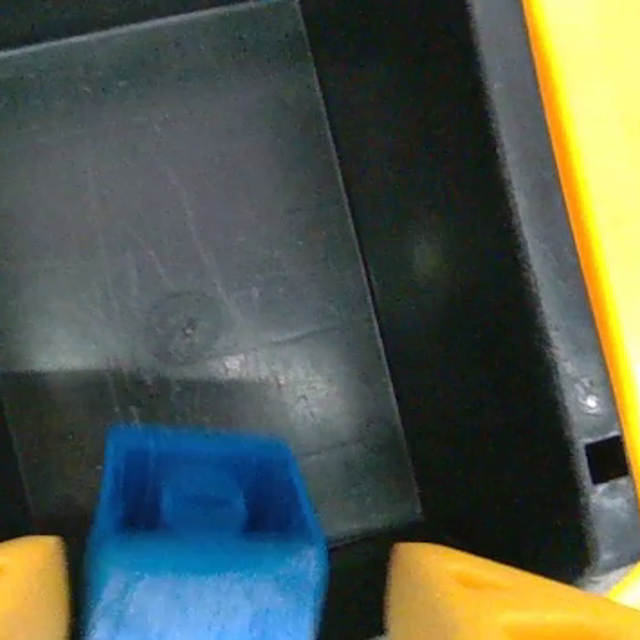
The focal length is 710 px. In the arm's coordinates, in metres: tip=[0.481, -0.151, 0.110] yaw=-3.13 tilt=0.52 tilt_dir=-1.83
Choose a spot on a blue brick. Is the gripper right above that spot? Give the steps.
Blue brick: pixel (199, 583)
Where the gripper would land: (223, 566)
Gap right in the picture ≈ -0.003 m
Gap up in the picture ≈ -0.002 m
Picture right, in the arm's axes = (cos(yaw), sin(yaw)) = (cos(-3.13), sin(-3.13)) = (-1.000, -0.012)
Picture up, in the arm's axes = (-sin(yaw), cos(yaw)) = (0.012, -1.000)
Move = gap right * picture right + gap up * picture up = -0.003 * (-1.000, -0.012) + (-0.002) * (0.012, -1.000) = (0.003, 0.002) m
Target = tip + move = (0.481, -0.151) + (0.003, 0.002) = (0.484, -0.149) m
Length of the move = sqrt(0.003^2 + 0.002^2) = 0.004 m
Lined up (within 0.02 m)? 0.004 < 0.02, so yes
